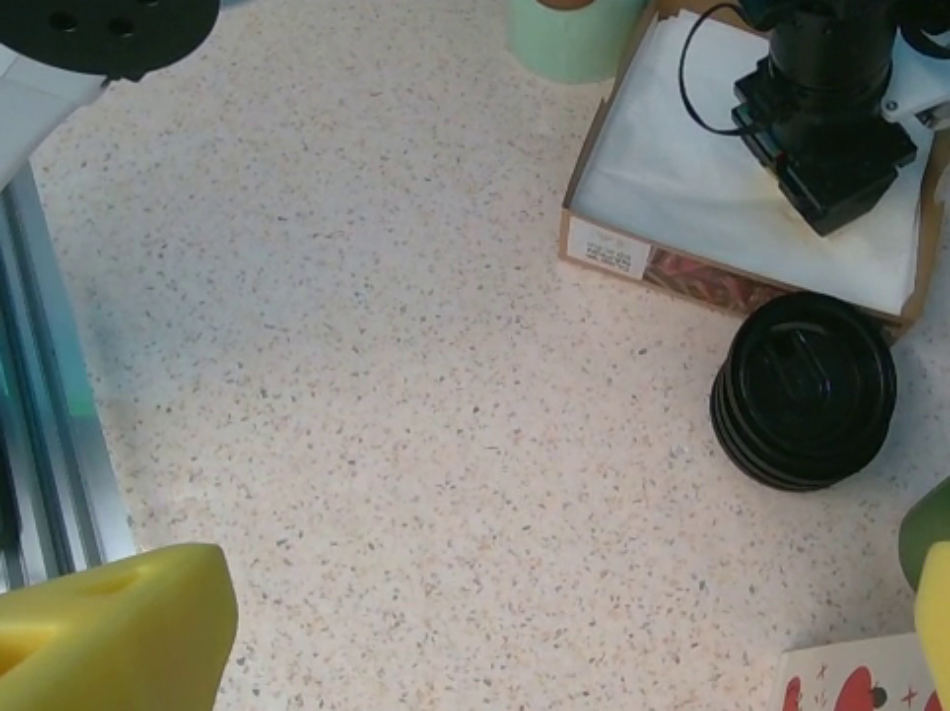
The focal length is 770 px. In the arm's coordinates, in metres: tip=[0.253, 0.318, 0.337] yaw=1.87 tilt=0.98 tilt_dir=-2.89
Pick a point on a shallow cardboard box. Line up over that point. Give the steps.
Shallow cardboard box: at (610, 243)
Spot straight below the gripper: (529, 698)
Offset right in the image ≈ 0.042 m
Offset up in the image ≈ 0.238 m
Image right, in the arm's axes = (cos(yaw), sin(yaw)) = (cos(1.87), sin(1.87)) = (-0.295, 0.956)
Image up, in the arm's axes = (-sin(yaw), cos(yaw)) = (-0.956, -0.295)
Move = offset right * image right + offset up * image up = 0.042 * (-0.295, 0.956) + 0.238 * (-0.956, -0.295) = (-0.240, -0.030) m
Target = tip + move = (0.253, 0.318) + (-0.240, -0.030) = (0.013, 0.288) m
Distance to move = sqrt((-0.240)^2 + (-0.030)^2) = 0.242 m
Lined up before the move (within 0.02 m)? 0.242 >= 0.02, so no
